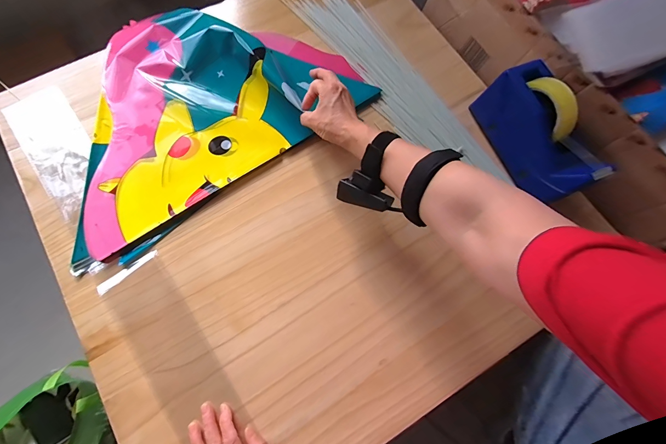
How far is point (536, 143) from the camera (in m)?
0.433
